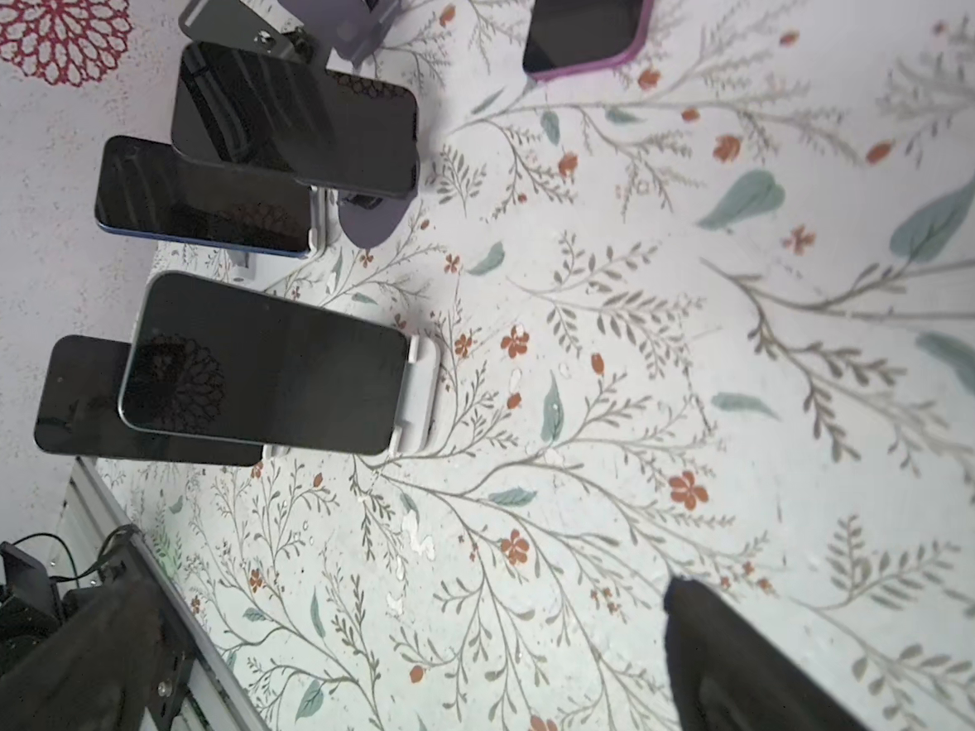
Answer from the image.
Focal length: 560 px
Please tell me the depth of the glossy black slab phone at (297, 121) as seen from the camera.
0.341 m.
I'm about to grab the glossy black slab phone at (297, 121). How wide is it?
0.071 m.
